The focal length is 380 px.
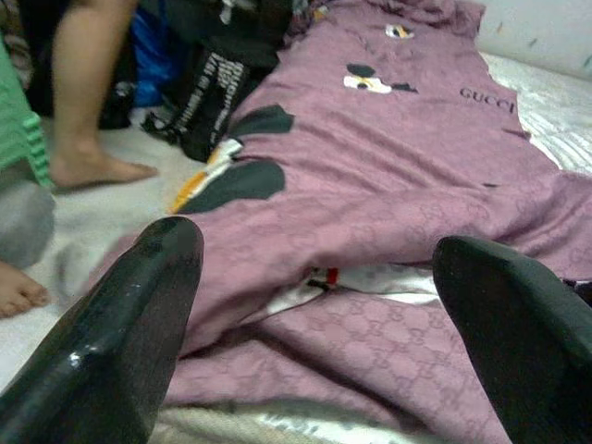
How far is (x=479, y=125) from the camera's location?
1.965 feet

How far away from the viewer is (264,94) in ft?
1.805

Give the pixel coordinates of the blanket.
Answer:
(389, 184)

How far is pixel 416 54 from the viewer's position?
33.97 inches

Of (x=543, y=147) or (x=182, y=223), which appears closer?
(x=182, y=223)

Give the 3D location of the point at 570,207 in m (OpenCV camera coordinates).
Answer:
(0.197, -0.009, 0.272)

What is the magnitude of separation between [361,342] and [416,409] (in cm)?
4.2

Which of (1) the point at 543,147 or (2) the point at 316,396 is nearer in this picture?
(2) the point at 316,396

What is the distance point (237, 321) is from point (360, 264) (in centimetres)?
8.0

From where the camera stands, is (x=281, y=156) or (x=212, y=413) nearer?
(x=212, y=413)

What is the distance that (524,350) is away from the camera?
2.63 inches

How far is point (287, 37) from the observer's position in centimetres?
128.0

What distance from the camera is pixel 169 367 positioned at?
79 millimetres

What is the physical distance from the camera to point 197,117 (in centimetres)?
106.9

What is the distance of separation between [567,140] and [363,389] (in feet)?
2.415

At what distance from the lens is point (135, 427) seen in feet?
0.211

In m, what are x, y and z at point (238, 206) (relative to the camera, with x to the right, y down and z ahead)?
(-0.046, -0.010, 0.287)

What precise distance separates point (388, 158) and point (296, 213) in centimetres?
19.8
